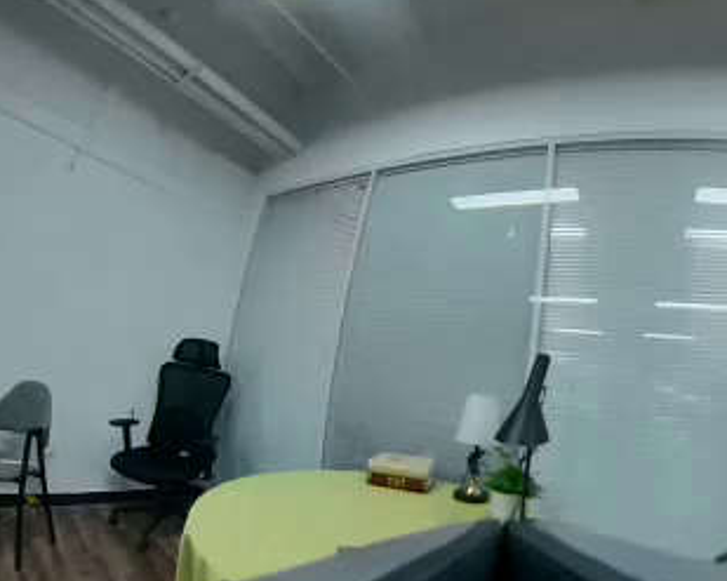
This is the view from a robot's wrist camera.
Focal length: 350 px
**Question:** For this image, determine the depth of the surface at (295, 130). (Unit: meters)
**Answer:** 3.14 m, roughly.

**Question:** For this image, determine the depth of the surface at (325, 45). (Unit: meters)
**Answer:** 2.86 m, roughly.

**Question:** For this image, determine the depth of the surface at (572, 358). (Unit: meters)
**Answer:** 1.22 m, roughly.

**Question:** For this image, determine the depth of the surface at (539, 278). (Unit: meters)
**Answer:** 1.41 m, roughly.

